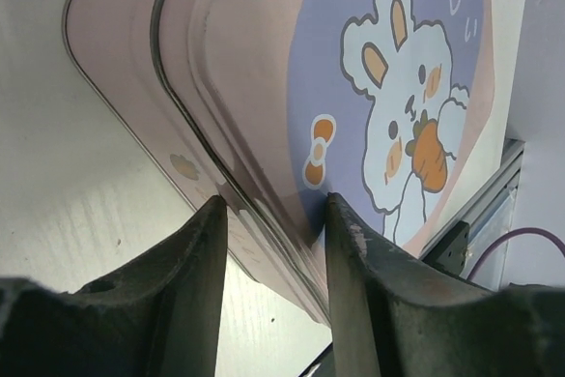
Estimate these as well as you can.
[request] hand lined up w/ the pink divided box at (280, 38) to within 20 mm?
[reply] nope
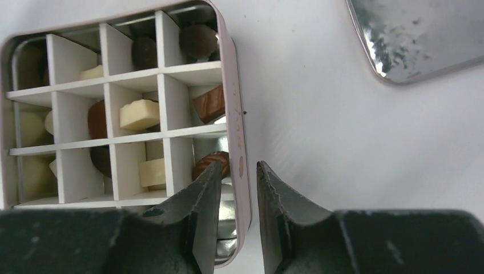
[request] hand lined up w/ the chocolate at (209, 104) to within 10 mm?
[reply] nope
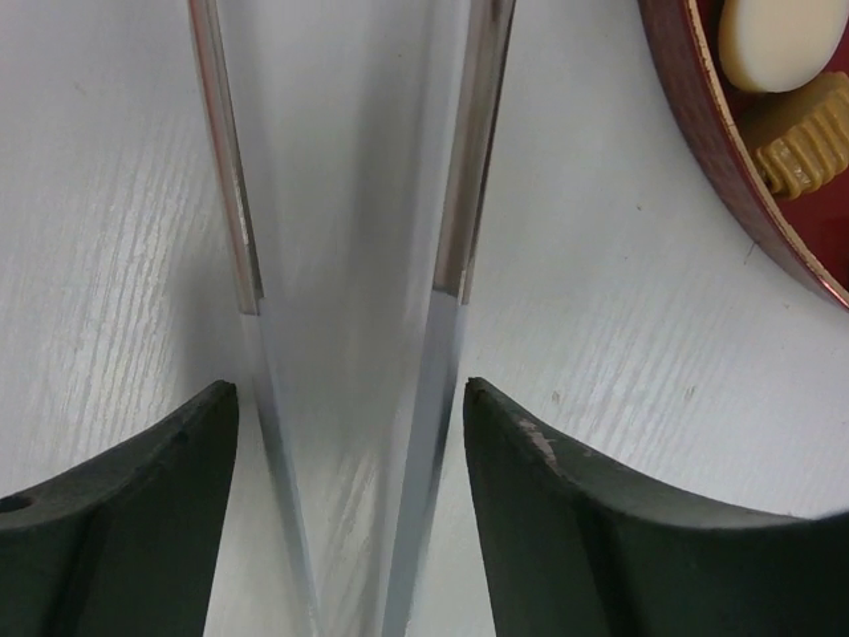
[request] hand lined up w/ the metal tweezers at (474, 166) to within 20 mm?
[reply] nope
